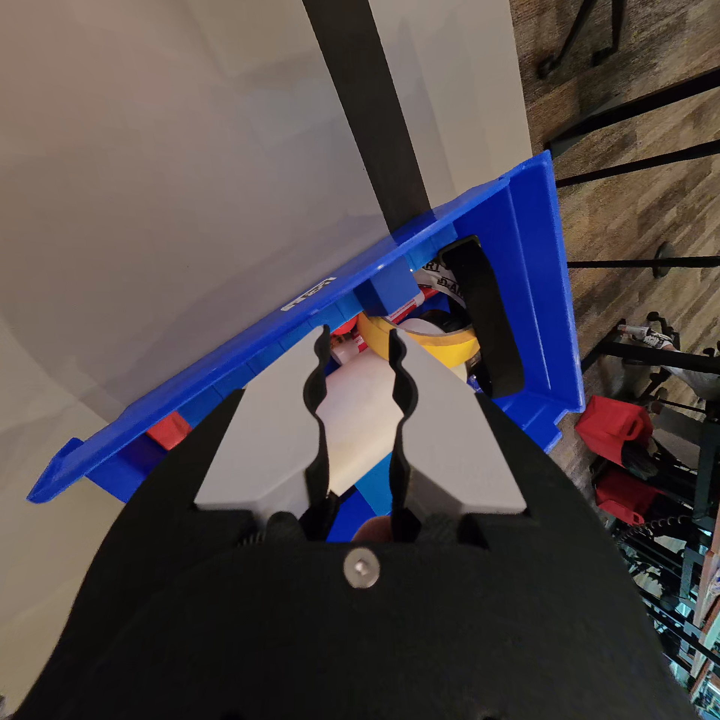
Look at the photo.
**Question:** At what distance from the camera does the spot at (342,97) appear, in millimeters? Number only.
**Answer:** 208

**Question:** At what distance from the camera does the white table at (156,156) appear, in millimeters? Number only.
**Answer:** 169

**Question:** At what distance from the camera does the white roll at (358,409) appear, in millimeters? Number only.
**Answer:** 194

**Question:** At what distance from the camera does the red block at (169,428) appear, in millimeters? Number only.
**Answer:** 187

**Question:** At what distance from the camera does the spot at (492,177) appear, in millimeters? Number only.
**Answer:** 287

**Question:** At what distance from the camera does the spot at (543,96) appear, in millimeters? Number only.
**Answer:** 1256

